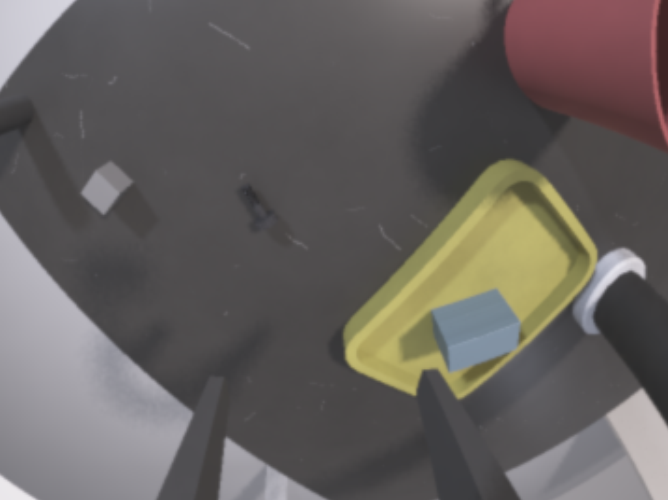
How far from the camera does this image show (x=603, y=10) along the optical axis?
0.099 meters

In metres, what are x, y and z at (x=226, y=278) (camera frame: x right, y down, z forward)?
(-0.075, 0.021, 0.246)

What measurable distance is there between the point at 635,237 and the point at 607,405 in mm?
350

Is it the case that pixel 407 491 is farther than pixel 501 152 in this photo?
Yes

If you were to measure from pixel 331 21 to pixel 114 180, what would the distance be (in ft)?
0.523

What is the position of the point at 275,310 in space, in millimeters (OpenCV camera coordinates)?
(-43, 45, 263)

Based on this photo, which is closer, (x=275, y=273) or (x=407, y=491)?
(x=275, y=273)

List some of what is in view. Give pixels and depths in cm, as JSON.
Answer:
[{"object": "tray", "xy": [486, 262], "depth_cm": 25.6}, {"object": "mug", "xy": [611, 45], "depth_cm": 10.2}, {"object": "block", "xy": [474, 329], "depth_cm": 24.2}]

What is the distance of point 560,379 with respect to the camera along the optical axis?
0.363 m

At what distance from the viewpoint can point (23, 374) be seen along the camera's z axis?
1190 mm

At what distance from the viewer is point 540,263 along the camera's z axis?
26.4cm

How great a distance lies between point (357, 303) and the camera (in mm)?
266

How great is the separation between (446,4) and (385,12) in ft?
0.127

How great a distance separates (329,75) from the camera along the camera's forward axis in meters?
0.185

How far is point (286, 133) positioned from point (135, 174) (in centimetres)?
10.1

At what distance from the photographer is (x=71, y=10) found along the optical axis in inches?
5.57

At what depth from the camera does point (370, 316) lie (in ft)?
0.830
